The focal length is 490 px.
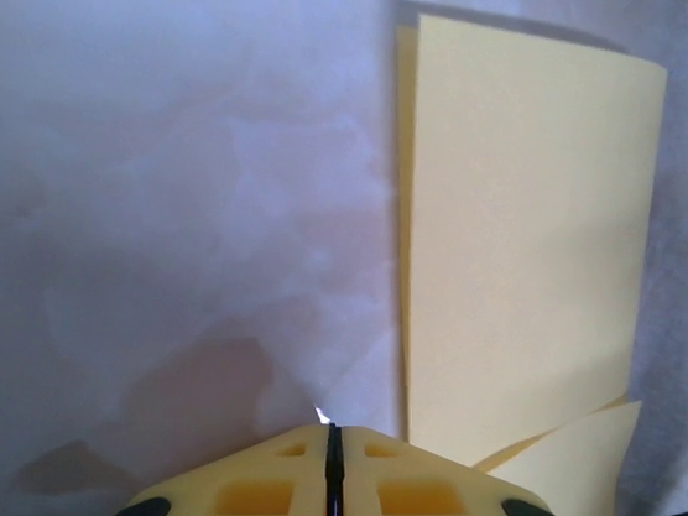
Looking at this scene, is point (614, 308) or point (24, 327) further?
point (614, 308)

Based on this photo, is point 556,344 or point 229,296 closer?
point 229,296

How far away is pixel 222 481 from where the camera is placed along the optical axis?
0.223ft

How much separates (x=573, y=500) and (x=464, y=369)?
7.8 centimetres

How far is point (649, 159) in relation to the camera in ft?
0.55

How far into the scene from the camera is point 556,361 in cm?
14.2

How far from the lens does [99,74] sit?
0.07 m

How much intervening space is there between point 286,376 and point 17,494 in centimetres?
4.4

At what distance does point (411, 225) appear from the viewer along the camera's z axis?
10.4 cm

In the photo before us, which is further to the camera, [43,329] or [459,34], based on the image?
[459,34]

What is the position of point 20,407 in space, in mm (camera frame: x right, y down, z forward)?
(-44, 20, 64)

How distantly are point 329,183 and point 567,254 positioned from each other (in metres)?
0.08

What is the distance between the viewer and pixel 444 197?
110 millimetres

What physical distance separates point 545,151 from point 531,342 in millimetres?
51

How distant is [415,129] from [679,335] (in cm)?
16.4

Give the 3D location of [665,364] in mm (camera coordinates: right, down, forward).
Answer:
(125, 42, 190)

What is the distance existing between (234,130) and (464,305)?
6.7cm

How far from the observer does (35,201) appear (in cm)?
6.4

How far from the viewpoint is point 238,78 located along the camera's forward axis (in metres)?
0.08

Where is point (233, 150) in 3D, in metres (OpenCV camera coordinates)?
(-0.018, -0.018, 0.080)

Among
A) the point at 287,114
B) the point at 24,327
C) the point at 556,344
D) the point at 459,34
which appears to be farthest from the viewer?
the point at 556,344

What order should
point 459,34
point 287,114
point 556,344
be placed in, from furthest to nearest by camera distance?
point 556,344, point 459,34, point 287,114

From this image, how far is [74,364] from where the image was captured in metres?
0.07
